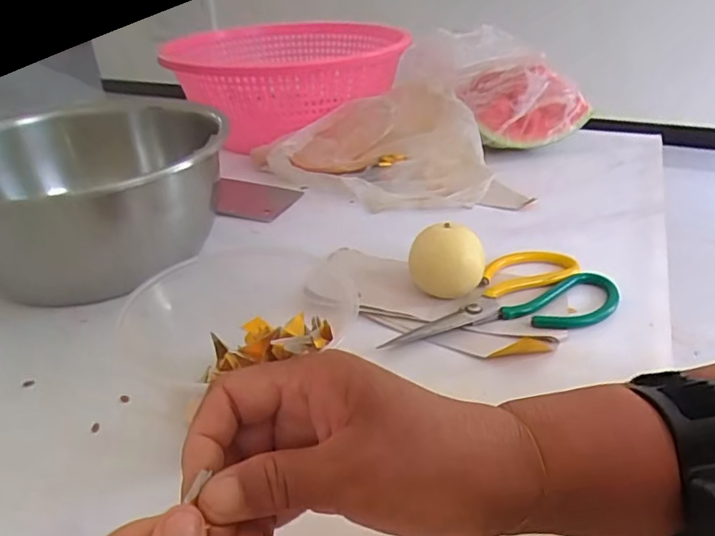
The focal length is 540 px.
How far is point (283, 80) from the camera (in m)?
0.670
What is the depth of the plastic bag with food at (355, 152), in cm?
61.4
